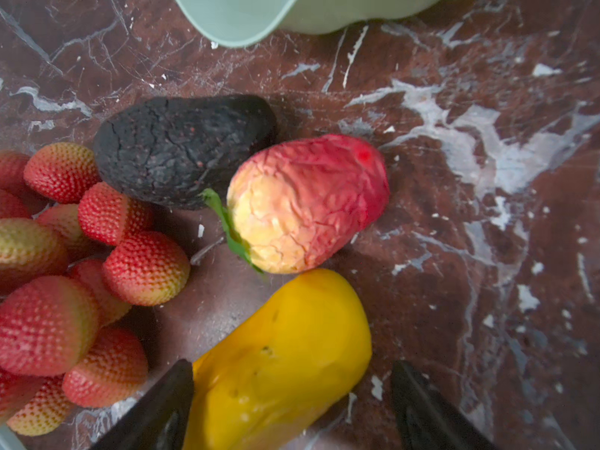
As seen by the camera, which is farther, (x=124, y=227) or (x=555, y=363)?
(x=124, y=227)

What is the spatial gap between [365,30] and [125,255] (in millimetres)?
161

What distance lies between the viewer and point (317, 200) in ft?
0.29

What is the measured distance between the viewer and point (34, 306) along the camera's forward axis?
9.5cm

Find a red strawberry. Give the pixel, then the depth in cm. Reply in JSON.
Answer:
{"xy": [309, 203], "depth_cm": 8.7}

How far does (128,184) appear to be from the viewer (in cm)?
11.1

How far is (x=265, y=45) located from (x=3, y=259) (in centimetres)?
16.4

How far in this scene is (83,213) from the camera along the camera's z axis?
129 mm

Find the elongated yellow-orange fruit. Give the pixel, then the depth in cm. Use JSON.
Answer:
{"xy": [281, 351], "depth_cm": 8.9}

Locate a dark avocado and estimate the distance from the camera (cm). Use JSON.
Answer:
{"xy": [185, 148], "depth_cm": 10.4}

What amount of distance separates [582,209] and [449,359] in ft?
0.24

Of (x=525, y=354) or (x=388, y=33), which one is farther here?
(x=388, y=33)

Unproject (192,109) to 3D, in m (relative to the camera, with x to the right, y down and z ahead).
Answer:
(-0.046, -0.046, 0.107)

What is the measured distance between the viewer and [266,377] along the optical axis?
8.5cm

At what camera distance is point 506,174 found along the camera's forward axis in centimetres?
10.9

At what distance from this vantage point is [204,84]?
0.16m

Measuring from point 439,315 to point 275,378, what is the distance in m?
0.07

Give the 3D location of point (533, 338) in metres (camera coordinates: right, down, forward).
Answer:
(0.088, 0.040, 0.100)

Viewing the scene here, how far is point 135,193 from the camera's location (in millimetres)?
116
